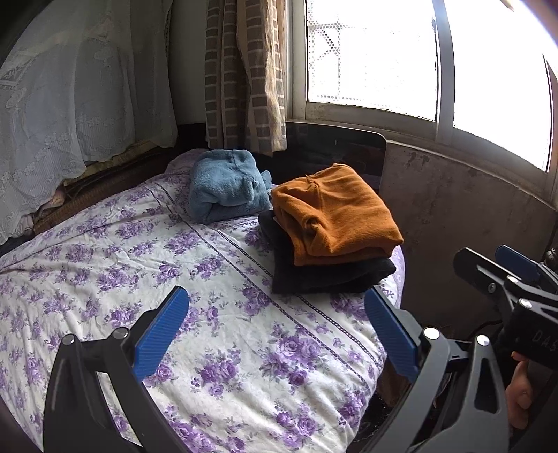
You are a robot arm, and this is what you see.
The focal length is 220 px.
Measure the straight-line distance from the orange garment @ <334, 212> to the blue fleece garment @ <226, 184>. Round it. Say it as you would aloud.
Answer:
Twenty-three centimetres.
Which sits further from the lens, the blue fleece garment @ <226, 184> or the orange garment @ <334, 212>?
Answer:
The blue fleece garment.
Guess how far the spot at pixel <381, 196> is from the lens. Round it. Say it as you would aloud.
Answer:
Sixty-one centimetres.
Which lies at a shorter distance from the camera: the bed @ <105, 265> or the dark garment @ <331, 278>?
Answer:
The dark garment.
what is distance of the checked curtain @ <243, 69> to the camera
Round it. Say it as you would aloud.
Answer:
Fifty-one centimetres.
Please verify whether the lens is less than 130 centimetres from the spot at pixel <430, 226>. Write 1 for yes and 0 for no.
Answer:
1
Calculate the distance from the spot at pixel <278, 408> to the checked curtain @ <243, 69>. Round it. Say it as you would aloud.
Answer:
Seventy-five centimetres.
